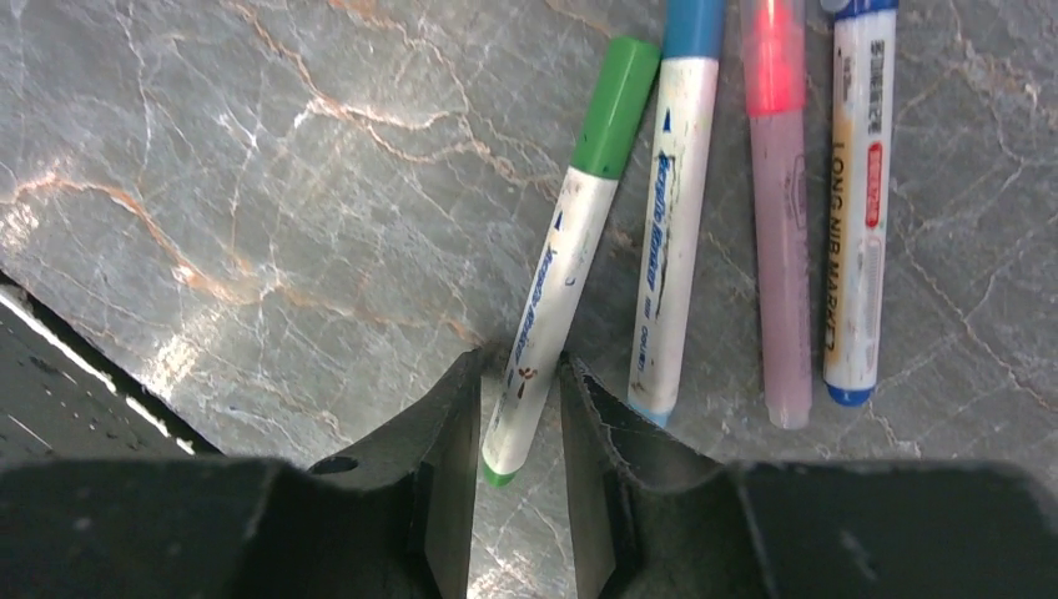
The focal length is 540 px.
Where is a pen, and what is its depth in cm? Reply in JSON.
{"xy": [623, 86], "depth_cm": 12.0}
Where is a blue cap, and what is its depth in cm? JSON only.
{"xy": [706, 34], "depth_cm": 11.3}
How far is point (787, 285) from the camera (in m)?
0.129
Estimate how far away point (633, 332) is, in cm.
14.8
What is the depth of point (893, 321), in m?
0.140
